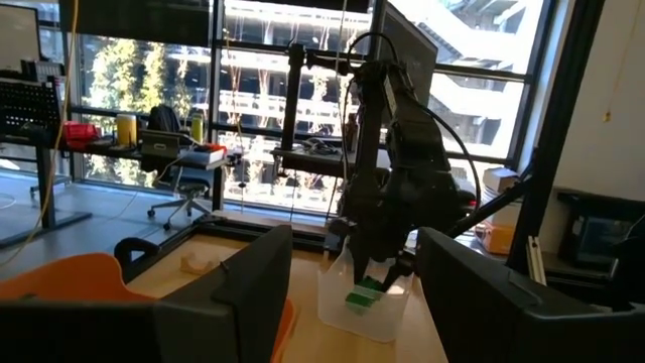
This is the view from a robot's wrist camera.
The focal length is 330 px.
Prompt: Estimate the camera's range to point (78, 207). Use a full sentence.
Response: From where the picture was taken, point (78, 207) is about 3.09m away.

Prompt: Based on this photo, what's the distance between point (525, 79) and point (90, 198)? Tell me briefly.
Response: Straight-line distance, point (525, 79) to point (90, 198): 4.58m.

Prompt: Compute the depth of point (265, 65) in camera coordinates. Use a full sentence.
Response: Point (265, 65) lies at roughly 3.27m from the camera.

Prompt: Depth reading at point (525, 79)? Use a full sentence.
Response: Looking through the camera, point (525, 79) is about 3.15m away.

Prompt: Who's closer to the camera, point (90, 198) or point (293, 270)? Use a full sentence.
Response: Of point (90, 198) and point (293, 270), the lower depth value goes to point (293, 270).

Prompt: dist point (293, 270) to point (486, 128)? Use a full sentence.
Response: The distance from point (293, 270) to point (486, 128) is 3.26m.

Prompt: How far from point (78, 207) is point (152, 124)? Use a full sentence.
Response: The Euclidean distance from point (152, 124) to point (78, 207) measures 1.26m.

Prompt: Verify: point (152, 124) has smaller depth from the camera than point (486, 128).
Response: yep

